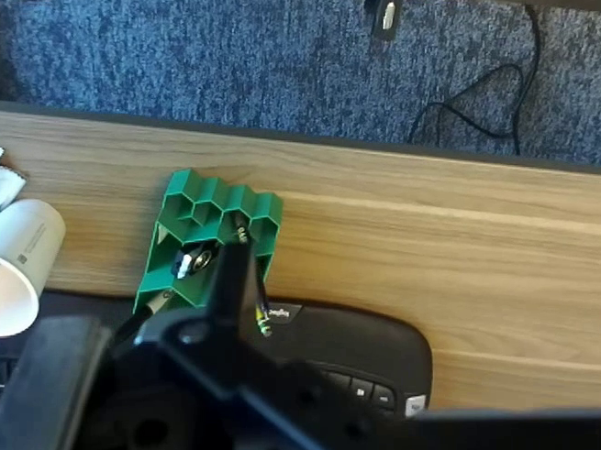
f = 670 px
Input: I wonder if the holder @ 182,199 is further away from the camera than the spot at pixel 584,442. Reply YES or NO.
Output: YES
Input: Assess if the spot at pixel 250,426 is at a larger distance from the camera than the spot at pixel 183,273. Reply YES or NO.
Output: NO
Input: I'd like the distance from the camera to the spot at pixel 331,55.
Output: 127.5cm
